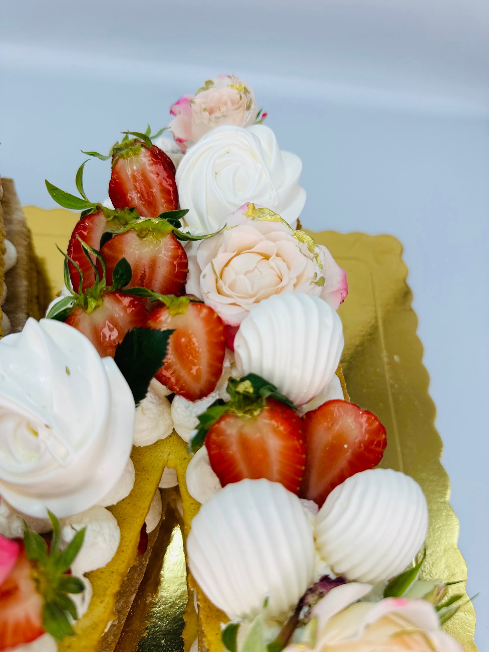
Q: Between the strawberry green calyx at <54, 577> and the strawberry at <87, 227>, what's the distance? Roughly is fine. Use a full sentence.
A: The distance from the strawberry green calyx at <54, 577> to the strawberry at <87, 227> is 13 cm.
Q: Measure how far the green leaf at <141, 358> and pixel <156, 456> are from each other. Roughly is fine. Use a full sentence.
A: The real-world distance between the green leaf at <141, 358> and pixel <156, 456> is approximately 5 cm.
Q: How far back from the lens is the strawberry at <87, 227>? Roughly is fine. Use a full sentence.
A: The range from the camera to the strawberry at <87, 227> is 28 cm.
